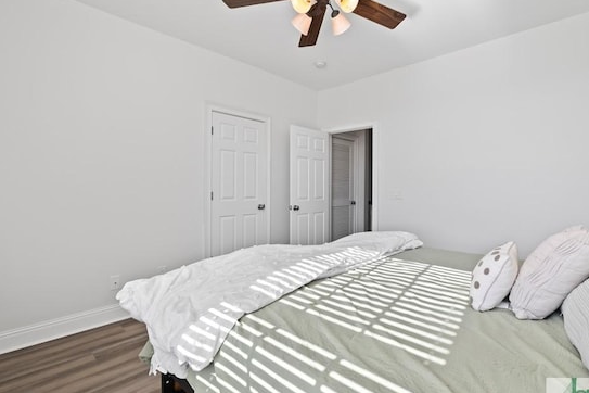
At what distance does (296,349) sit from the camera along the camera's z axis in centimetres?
99

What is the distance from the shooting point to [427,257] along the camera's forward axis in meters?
2.08

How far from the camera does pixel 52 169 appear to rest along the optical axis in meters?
2.47

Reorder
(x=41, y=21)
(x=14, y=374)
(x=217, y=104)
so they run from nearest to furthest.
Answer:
(x=14, y=374) < (x=41, y=21) < (x=217, y=104)

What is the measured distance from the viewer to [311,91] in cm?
446

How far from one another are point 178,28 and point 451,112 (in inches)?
115

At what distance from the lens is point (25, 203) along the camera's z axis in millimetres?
2364

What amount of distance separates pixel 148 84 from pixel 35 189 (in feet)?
4.22

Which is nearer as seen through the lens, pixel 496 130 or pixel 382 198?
pixel 496 130

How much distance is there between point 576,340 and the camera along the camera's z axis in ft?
2.91

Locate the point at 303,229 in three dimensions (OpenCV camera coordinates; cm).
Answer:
(13, 45, 410)

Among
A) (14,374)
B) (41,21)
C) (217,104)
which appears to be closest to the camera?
(14,374)

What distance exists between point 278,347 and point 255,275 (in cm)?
53

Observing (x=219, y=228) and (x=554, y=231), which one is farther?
(x=219, y=228)

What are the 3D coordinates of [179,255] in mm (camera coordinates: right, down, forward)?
(-1166, 605, 3144)

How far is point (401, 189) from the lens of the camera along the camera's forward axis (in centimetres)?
358

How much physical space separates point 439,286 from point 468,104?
240 centimetres

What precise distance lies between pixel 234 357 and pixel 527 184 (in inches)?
118

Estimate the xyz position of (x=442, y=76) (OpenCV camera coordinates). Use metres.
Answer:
(1.66, -1.34, 3.24)

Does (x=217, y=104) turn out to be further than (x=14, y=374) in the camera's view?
Yes

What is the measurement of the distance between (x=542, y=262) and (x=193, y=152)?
303 centimetres

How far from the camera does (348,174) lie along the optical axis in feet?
17.2

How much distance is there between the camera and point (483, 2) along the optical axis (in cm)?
231
